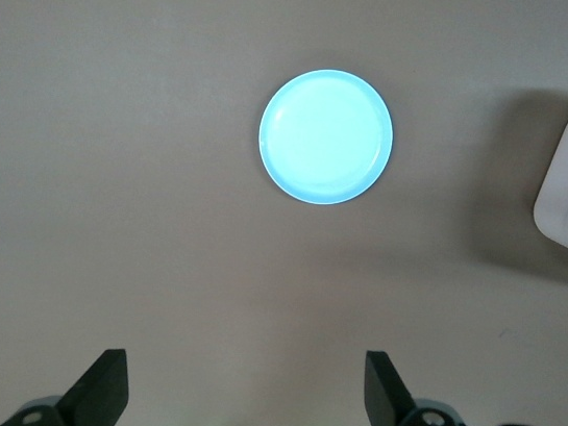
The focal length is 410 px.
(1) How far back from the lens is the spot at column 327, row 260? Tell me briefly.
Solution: That's 62.3 centimetres.
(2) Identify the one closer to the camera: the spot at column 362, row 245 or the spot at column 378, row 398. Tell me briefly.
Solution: Going with the spot at column 378, row 398.
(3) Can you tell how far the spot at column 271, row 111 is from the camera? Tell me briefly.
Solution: 57.3 centimetres, roughly.
